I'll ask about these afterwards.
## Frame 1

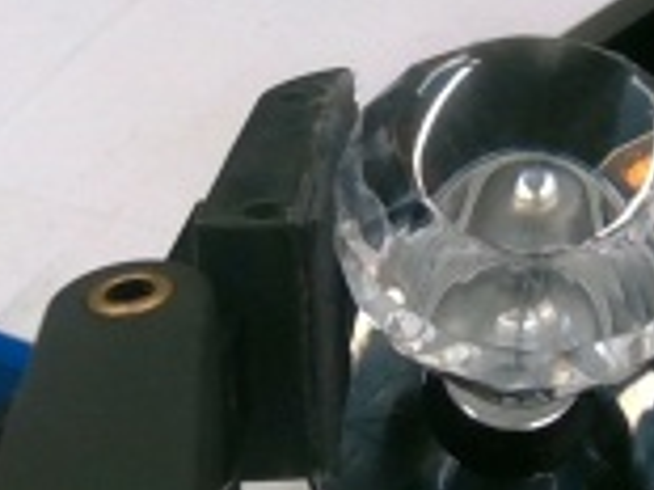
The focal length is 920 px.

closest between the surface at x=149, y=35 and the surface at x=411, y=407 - The surface at x=411, y=407
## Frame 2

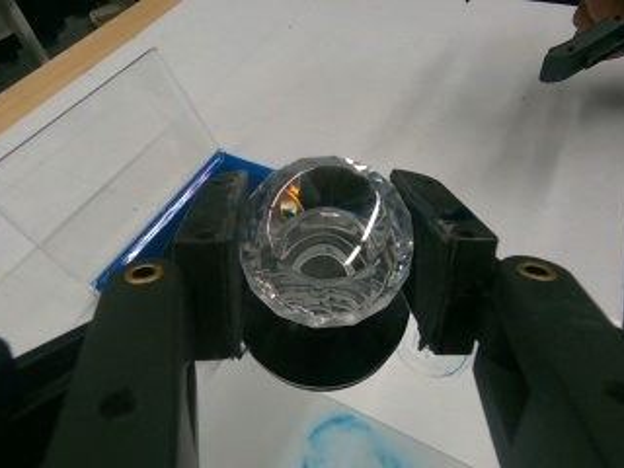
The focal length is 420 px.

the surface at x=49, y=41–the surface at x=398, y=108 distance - 207.3 cm
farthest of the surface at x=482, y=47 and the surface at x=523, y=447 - The surface at x=482, y=47
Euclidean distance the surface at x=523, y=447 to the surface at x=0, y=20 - 202.2 cm
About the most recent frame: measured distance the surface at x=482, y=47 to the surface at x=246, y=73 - 23.3 cm
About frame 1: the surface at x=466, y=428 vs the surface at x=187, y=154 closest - The surface at x=466, y=428
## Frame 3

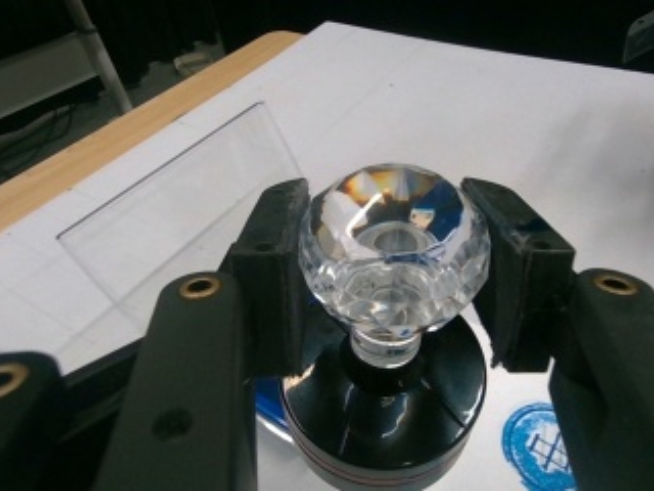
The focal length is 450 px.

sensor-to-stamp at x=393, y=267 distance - 8.5 cm
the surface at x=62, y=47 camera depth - 161.1 cm
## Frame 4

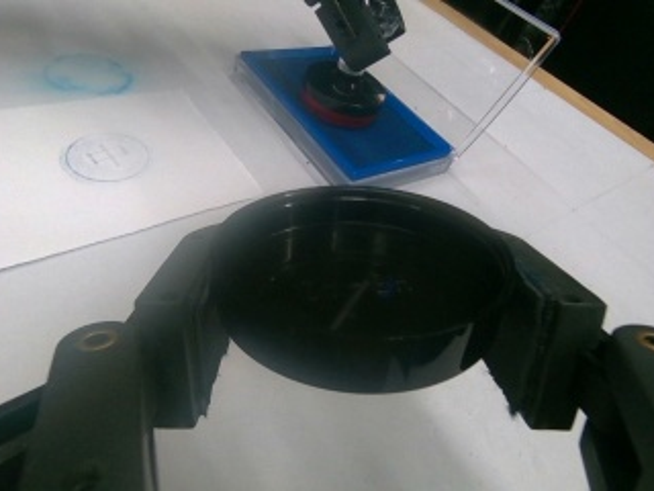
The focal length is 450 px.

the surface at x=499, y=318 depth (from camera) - 8.5 cm
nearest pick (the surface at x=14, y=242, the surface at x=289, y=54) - The surface at x=14, y=242
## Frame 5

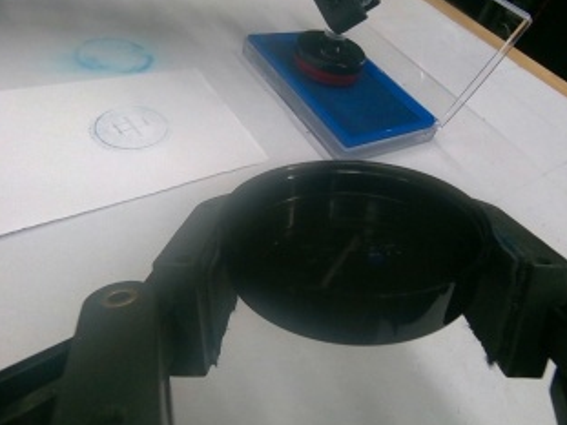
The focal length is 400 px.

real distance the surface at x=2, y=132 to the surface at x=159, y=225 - 10.1 cm
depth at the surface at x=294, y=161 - 24.1 cm
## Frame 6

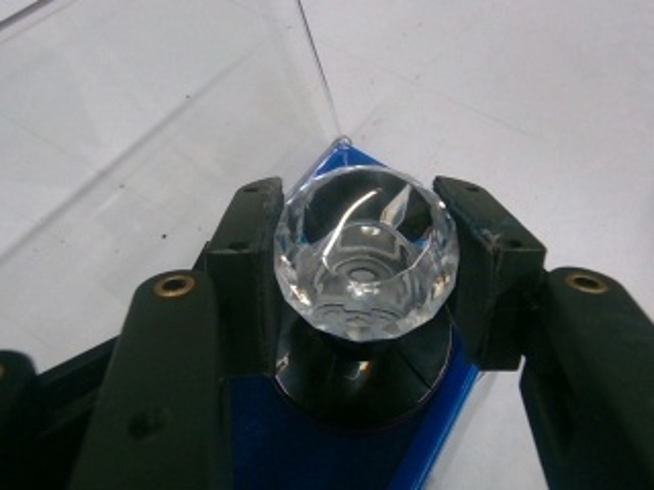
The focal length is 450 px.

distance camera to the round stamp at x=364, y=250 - 9.2 cm
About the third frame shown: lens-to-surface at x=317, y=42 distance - 56.9 cm
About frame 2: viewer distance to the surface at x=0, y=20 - 149.7 cm
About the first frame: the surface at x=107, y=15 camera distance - 44.0 cm
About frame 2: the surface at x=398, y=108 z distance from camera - 36.7 cm
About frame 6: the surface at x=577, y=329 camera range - 6.5 cm
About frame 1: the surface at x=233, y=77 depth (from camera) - 39.8 cm
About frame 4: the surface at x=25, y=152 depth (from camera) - 20.8 cm
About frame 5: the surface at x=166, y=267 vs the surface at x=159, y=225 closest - The surface at x=166, y=267
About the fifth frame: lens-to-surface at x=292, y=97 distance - 27.1 cm
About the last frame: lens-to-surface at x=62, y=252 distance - 16.2 cm
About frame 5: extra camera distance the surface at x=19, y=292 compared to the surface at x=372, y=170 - 3.3 cm
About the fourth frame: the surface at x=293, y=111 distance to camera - 26.6 cm
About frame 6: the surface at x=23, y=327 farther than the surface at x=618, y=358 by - 8.9 cm
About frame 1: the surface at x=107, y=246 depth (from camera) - 33.3 cm
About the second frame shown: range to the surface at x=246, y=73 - 41.6 cm
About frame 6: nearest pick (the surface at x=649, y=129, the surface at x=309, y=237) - The surface at x=309, y=237
